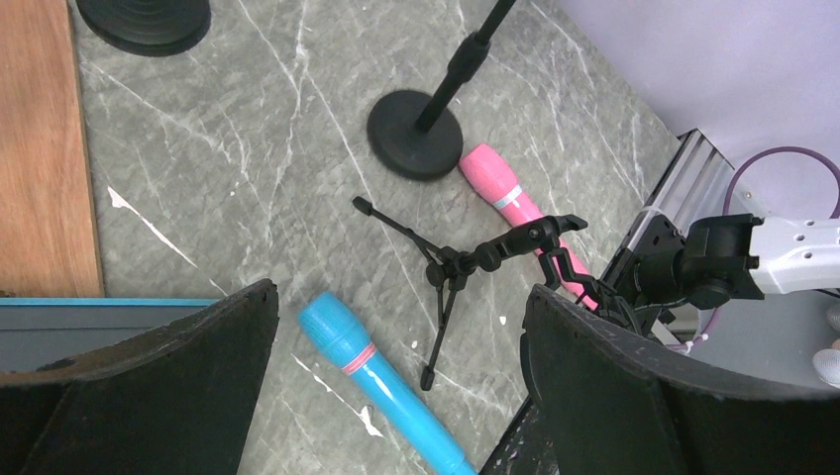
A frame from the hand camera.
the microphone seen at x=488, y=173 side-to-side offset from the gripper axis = 3.1 inches to the right
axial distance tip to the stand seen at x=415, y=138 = 11.6 inches
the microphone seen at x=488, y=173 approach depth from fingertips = 10.7 inches
